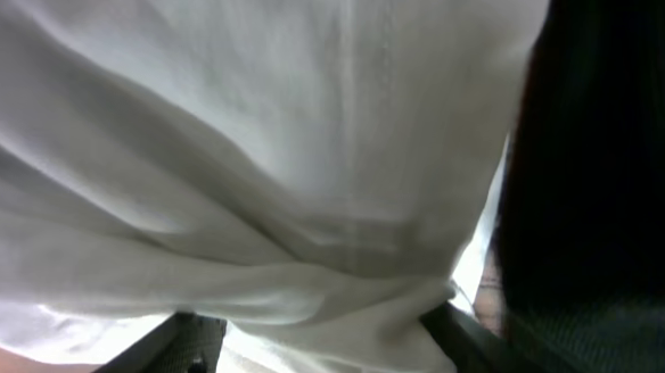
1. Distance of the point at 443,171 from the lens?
Roughly 2.9in.
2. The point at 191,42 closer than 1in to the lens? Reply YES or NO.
NO.
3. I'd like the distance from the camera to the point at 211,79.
Roughly 2.8in.
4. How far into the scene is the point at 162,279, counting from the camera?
Roughly 3.4in.
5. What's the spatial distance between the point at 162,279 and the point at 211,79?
Roughly 1.9in.
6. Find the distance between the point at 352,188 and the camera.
Roughly 3.0in.
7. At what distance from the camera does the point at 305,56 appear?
Roughly 2.6in.
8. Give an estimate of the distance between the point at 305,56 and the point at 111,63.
Roughly 1.5in.
